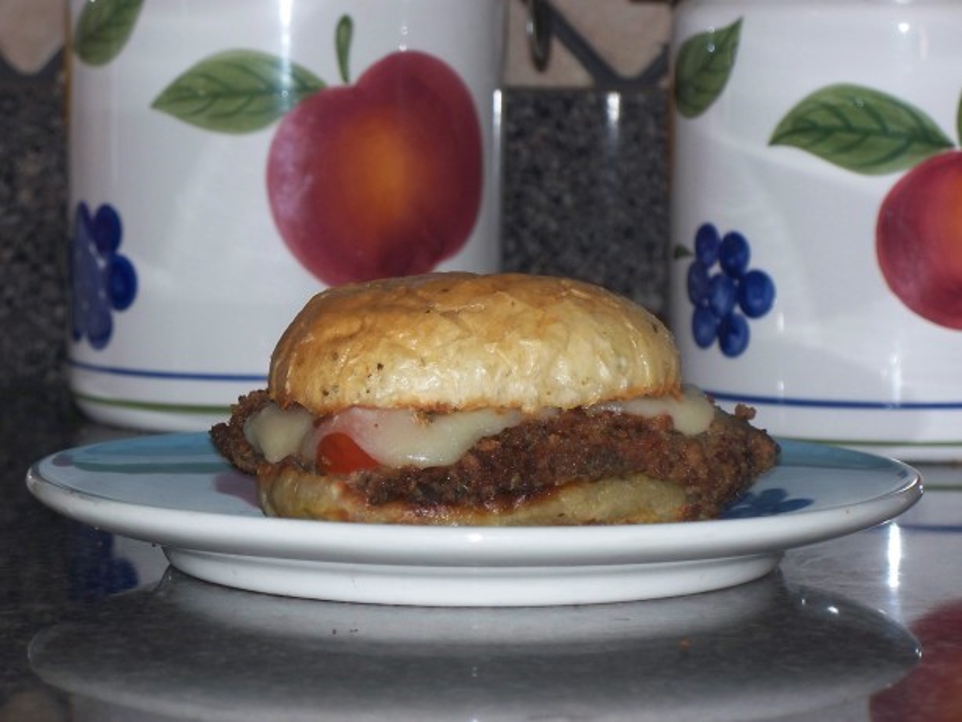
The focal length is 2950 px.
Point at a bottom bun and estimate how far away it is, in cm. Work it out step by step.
Location: (519, 514)
Edges: (262, 501), (688, 505)
Apparent size = √((688 - 262)² + (505 - 501)²) = 426 px
True size ≈ 10.2 cm
Distance = focal length · true size / apparent size = 2950 · 10.2 / 426 = 70.6 cm
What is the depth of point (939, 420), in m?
0.919
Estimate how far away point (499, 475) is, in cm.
69.1
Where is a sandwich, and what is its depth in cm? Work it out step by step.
Location: (484, 409)
Edges: (240, 400), (776, 447)
Apparent size = √((776 - 240)² + (447 - 400)²) = 538 px
True size ≈ 13.0 cm
Distance = focal length · true size / apparent size = 2950 · 13.0 / 538 = 71.3 cm
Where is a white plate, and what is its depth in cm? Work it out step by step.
Location: (459, 559)
Edges: (27, 484), (904, 509)
Apparent size = √((904 - 27)² + (509 - 484)²) = 877 px
True size ≈ 20.1 cm
Distance = focal length · true size / apparent size = 2950 · 20.1 / 877 = 67.6 cm
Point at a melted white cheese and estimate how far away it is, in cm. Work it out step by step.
Location: (437, 429)
Edges: (249, 439), (710, 411)
Apparent size = √((710 - 249)² + (439 - 411)²) = 462 px
True size ≈ 11.1 cm
Distance = focal length · true size / apparent size = 2950 · 11.1 / 462 = 70.9 cm
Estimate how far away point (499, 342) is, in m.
0.713
